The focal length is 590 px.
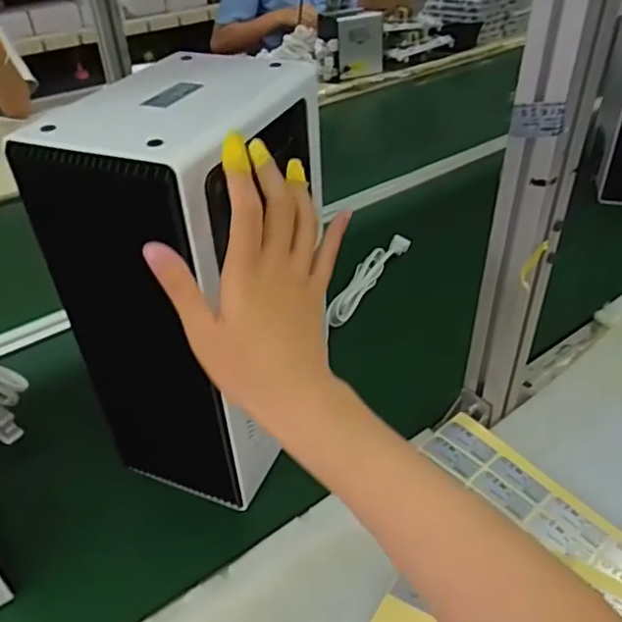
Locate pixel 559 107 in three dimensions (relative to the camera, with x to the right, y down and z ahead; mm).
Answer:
(171, -140, 408)

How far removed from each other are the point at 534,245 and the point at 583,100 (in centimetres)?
11.2

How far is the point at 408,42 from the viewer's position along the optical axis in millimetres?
1556

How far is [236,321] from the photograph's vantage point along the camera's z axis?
1.111 feet

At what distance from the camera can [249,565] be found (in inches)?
19.34

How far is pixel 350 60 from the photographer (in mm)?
1480

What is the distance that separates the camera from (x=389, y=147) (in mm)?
1545

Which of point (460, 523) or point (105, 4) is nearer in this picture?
point (460, 523)

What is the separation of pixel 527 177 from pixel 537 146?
25mm

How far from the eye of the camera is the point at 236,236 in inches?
13.53

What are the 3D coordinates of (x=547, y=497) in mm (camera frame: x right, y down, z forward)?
(208, 164, 522)

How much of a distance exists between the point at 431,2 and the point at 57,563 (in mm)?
1751

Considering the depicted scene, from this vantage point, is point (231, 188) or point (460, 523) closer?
point (460, 523)

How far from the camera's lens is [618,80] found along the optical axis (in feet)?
3.275

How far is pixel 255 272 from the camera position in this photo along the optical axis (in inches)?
13.72

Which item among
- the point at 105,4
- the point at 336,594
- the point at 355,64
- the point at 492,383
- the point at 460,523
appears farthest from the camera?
the point at 355,64

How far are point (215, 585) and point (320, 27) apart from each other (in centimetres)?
136.8

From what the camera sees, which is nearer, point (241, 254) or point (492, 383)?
point (241, 254)

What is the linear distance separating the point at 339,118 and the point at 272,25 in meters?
0.505

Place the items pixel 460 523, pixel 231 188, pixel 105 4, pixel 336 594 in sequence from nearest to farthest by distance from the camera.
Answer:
pixel 460 523, pixel 231 188, pixel 336 594, pixel 105 4

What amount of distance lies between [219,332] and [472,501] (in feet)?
0.540

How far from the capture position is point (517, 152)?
1.478ft

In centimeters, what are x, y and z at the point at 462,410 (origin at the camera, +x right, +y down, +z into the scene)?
(15.4, 10.1, 60.5)
